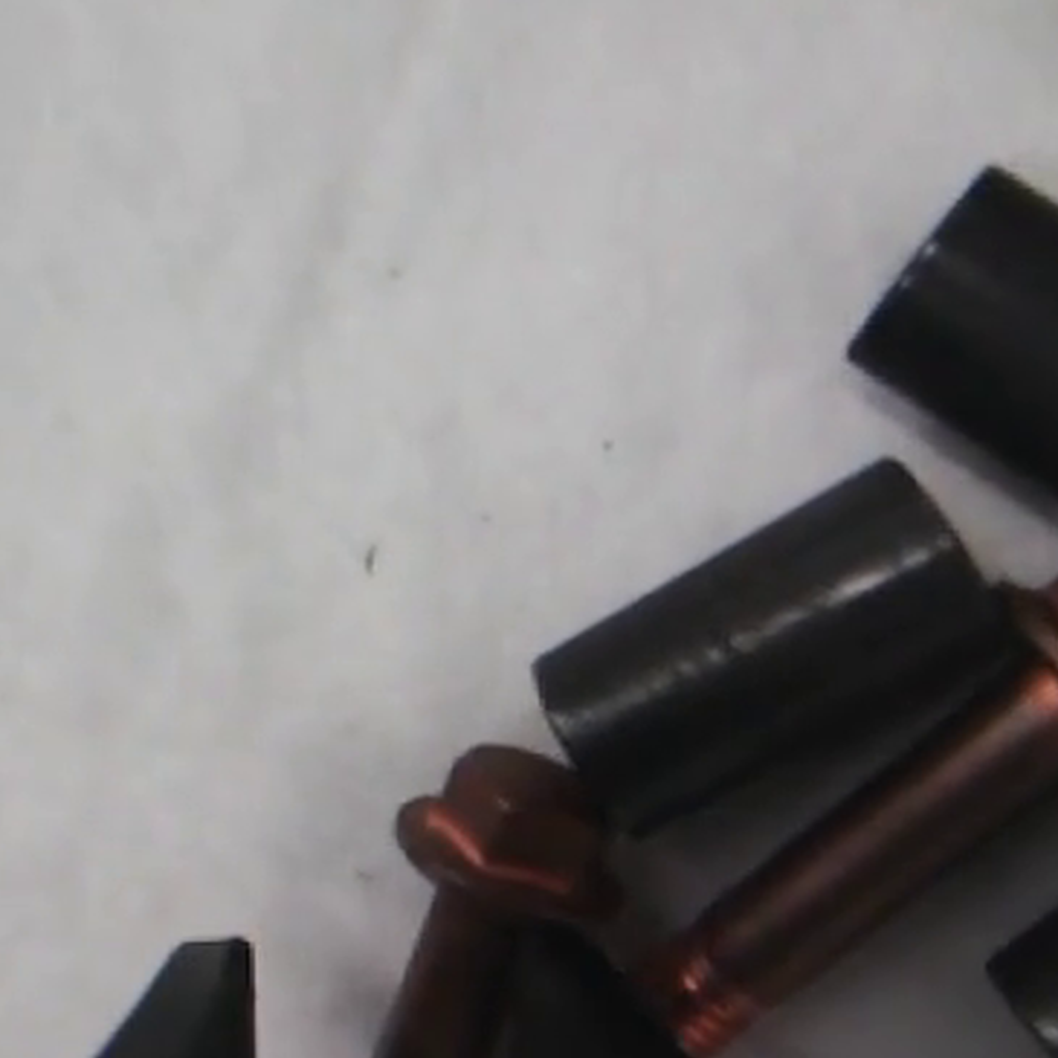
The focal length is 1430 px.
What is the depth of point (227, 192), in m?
0.131
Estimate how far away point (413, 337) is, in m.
0.128
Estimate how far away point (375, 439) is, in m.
0.129
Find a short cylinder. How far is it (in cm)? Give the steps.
Location: (853, 607)
Edge pixels: (576, 764), (964, 548)
Apparent span = sqrt((964 - 576)^2 + (764 - 548)^2) = 444 px
Real span ≈ 3.3 cm
Distance = focal length * real span / apparent span = 1430 * 3.3 / 444 = 10.6 cm
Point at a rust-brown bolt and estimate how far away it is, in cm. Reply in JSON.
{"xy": [511, 839], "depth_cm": 11.5}
